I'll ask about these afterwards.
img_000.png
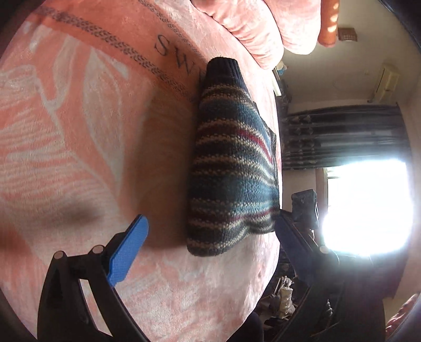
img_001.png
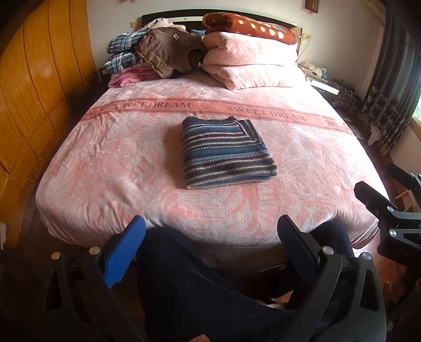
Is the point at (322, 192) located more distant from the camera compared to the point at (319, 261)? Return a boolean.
true

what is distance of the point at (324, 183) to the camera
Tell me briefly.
The point at (324, 183) appears at a camera distance of 48.7cm.

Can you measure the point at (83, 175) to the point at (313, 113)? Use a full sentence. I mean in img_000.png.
The Euclidean distance from the point at (83, 175) to the point at (313, 113) measures 299.3cm.

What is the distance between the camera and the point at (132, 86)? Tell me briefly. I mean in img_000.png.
The point at (132, 86) appears at a camera distance of 10.5cm.

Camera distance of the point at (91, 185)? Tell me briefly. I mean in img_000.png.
From the lens, the point at (91, 185) is about 7.7cm away.

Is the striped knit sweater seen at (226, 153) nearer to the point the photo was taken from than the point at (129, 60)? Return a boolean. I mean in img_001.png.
true

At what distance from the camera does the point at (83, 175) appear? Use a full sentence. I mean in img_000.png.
The distance from the camera to the point at (83, 175) comes out to 7.3cm.

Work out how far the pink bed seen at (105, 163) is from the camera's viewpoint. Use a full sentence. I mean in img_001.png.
In camera coordinates, the pink bed seen at (105, 163) has a depth of 49.2cm.

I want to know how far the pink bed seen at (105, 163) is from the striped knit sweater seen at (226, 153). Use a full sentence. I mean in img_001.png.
The striped knit sweater seen at (226, 153) lies at a distance from the pink bed seen at (105, 163) of about 42.6cm.

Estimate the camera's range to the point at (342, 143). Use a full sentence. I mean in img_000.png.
Relative to the camera, the point at (342, 143) sits at a depth of 191.1cm.

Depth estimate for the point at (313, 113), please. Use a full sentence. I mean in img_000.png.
Looking through the camera, the point at (313, 113) is about 222.2cm away.

